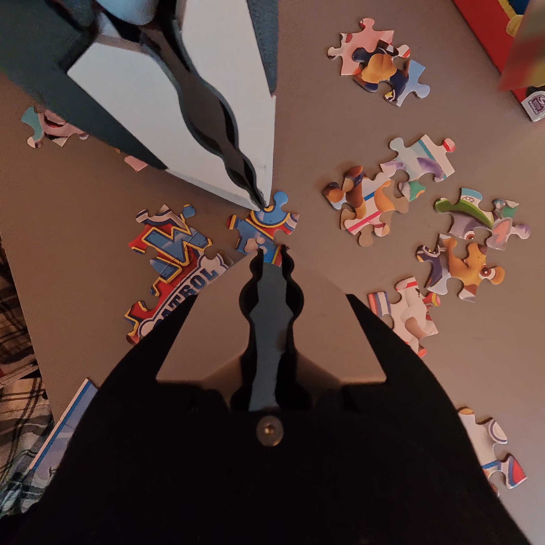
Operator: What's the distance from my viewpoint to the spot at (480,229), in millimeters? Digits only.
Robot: 153
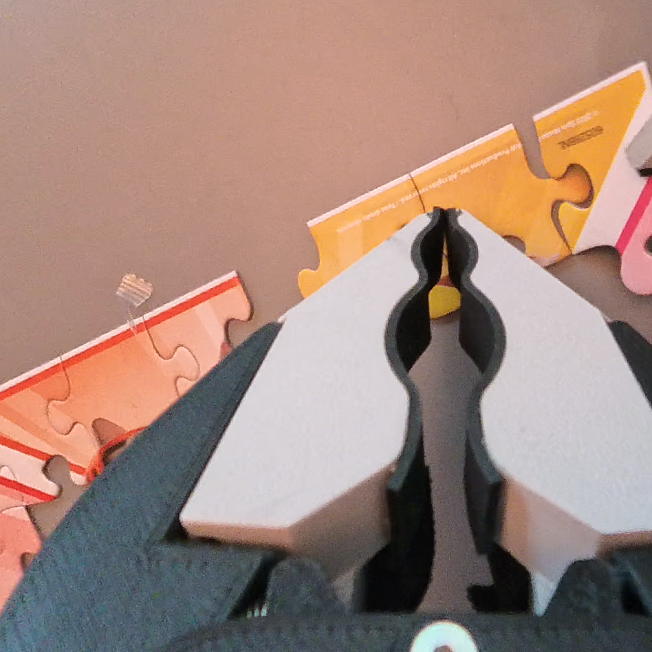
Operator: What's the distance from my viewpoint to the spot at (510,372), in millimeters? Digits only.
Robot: 82
